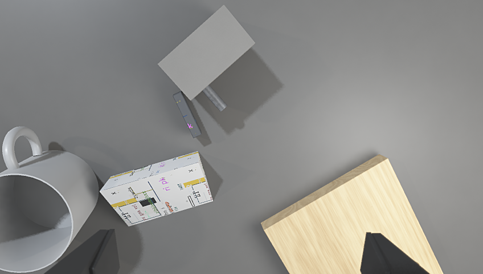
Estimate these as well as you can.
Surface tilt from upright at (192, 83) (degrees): 90
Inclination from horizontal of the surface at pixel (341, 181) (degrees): 89
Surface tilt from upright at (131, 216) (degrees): 50
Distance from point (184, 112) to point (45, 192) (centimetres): 20
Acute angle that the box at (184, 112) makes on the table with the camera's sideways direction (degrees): 66
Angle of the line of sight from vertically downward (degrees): 12
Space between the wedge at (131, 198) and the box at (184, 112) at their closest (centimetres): 2
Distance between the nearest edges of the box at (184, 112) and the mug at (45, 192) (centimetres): 13
